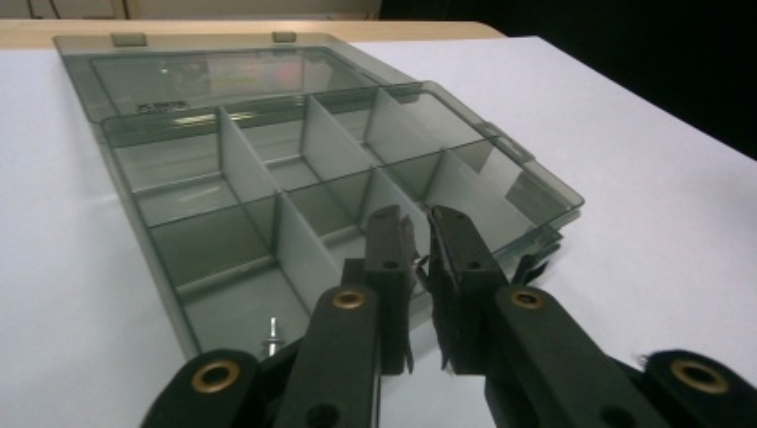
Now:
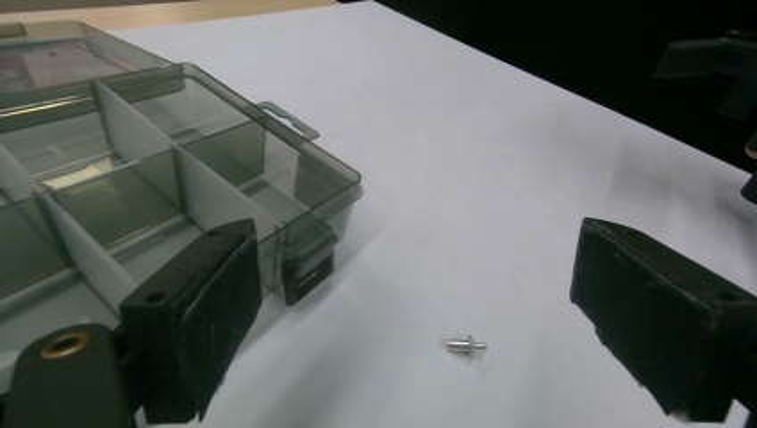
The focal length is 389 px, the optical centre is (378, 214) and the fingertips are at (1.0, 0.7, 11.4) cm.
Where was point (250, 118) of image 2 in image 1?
[482, 135]
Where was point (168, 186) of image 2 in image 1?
[419, 182]
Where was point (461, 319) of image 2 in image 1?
[648, 341]
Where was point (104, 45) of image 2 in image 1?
[349, 56]
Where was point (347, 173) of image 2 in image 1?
[569, 196]
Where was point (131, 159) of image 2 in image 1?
[392, 156]
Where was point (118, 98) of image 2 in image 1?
[397, 104]
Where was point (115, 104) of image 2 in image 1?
[391, 108]
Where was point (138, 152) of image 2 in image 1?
[398, 151]
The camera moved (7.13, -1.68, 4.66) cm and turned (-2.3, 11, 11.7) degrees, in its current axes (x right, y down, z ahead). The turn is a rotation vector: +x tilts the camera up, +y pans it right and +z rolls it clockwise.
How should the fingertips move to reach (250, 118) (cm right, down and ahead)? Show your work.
Same point in image 1: (482, 135)
Lens distortion: small
Without the rotation = (482, 135) rotated by (2.3, -11, -11.7) degrees = (387, 109)
Parallax in x = 387 − 250 = 137 px
Pixels from centre = 387 − 378 = 9 px
Depth = (focal length × move right − pixels from centre × move ahead) ÷ parallax = (389 × 7.13 − 9 × 4.66) ÷ 137 = (2773.57 − 41.94) ÷ 137 = 2731.63 ÷ 137 = 19.9 cm
Right of the camera = (x − centre x) × depth ÷ focal length = (250 − 378) × 19.9 ÷ 389 = -6.5 cm
Down from the camera = (y − centre y) × depth ÷ focal length = (118 − 214) × 19.9 ÷ 389 = -4.9 cm
From the fingertips = (right, down, depth) − fingertips = (-6.5, -4.9, 19.9) − (1.0, 0.7, 11.4) = (-7.5, -5.6, 8.5) cm
Between the fingers? no
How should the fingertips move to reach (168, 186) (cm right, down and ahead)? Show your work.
Same point in image 1: (419, 182)
Lens distortion: small
Without the rotation = (419, 182) rotated by (2.3, -11, -11.7) degrees = (336, 166)
Parallax in x = 336 − 168 = 168 px
Pixels from centre = 336 − 378 = -42 px
Depth = (focal length × move right − pixels from centre × move ahead) ÷ parallax = (389 × 7.13 − (-42) × 4.66) ÷ 168 = (2773.57 − (-195.72)) ÷ 168 = 2969.29 ÷ 168 = 17.7 cm
Right of the camera = (x − centre x) × depth ÷ focal length = (168 − 378) × 17.7 ÷ 389 = -9.6 cm
Down from the camera = (y − centre y) × depth ÷ focal length = (186 − 214) × 17.7 ÷ 389 = -1.3 cm
From the fingertips = (right, down, depth) − fingertips = (-9.6, -1.3, 17.7) − (1.0, 0.7, 11.4) = (-10.6, -2.0, 6.3) cm
Between the fingers? no
